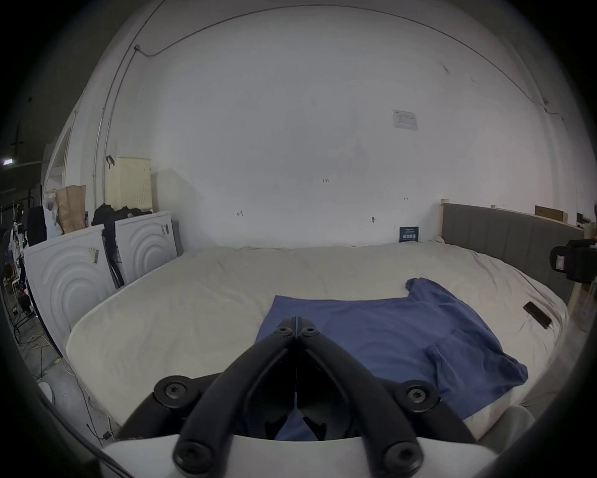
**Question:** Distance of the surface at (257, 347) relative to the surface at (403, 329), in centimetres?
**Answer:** 45.8

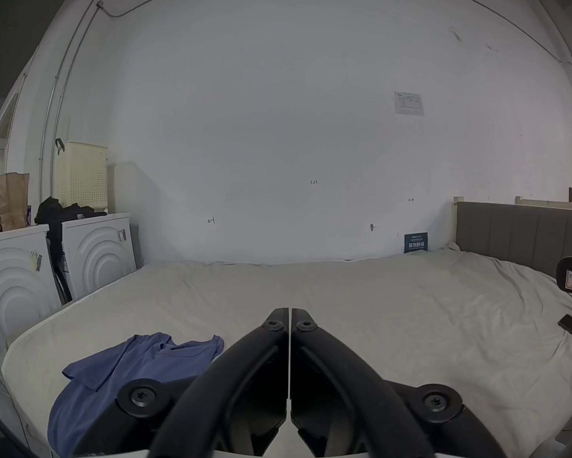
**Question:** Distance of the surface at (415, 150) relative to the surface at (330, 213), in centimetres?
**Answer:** 68.7

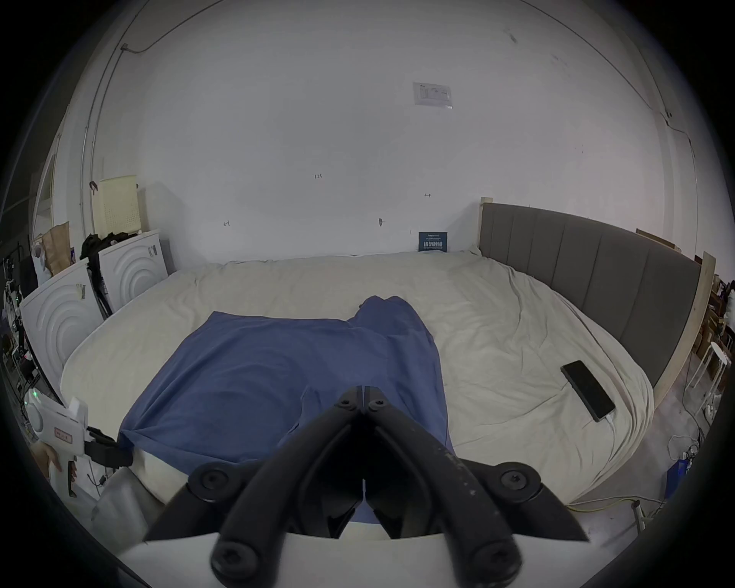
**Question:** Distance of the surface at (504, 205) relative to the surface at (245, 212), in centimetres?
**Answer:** 142.8

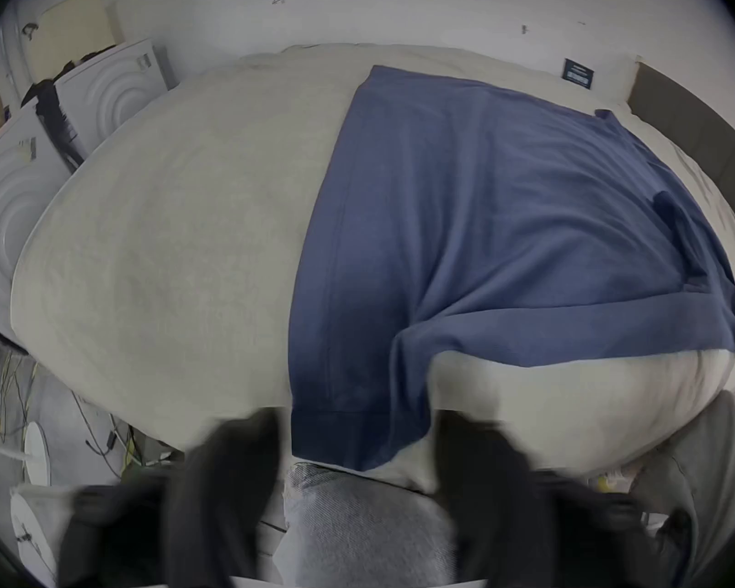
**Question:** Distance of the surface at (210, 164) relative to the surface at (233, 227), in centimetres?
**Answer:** 11.3

